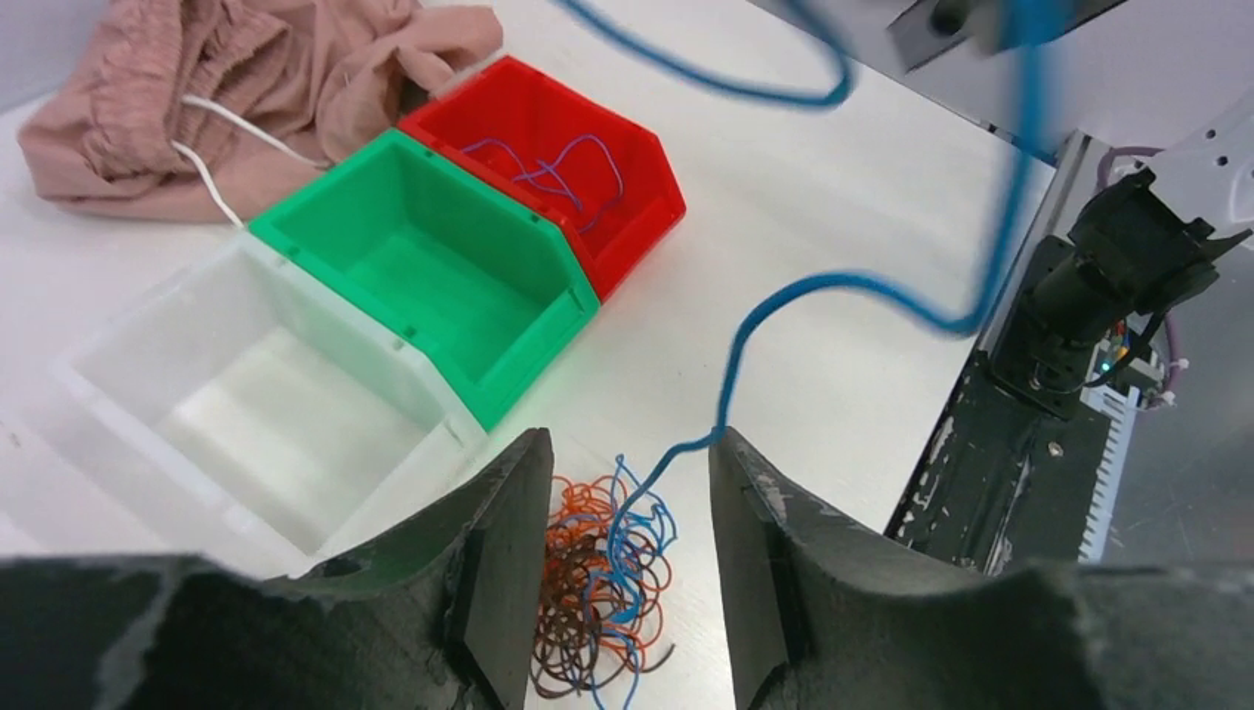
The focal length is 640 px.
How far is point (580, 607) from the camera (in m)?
0.35
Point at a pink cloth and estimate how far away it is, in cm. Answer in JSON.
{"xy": [306, 62], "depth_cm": 50.0}
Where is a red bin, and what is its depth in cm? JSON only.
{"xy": [528, 136], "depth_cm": 52.2}
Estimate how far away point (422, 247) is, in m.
0.47
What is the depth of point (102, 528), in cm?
34.4
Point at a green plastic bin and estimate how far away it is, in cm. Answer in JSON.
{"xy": [436, 255], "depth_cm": 47.3}
